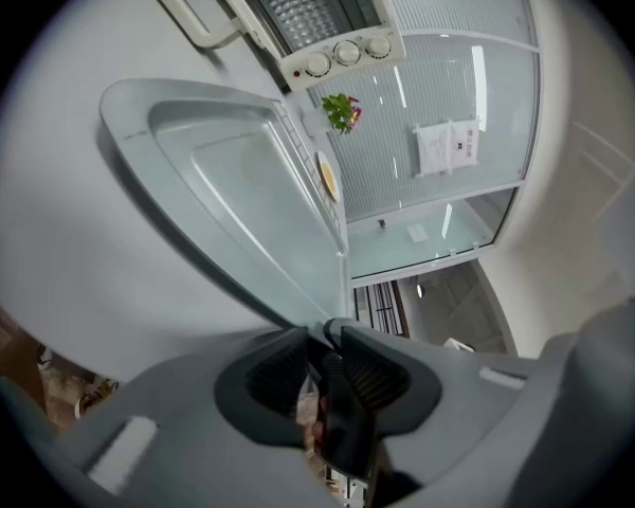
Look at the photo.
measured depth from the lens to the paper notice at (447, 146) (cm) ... 67.4
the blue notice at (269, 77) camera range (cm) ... Not in this picture.
